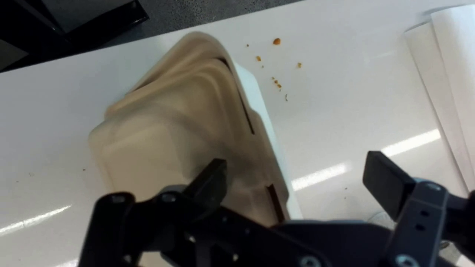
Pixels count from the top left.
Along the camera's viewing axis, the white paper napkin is 30.8 cm out.
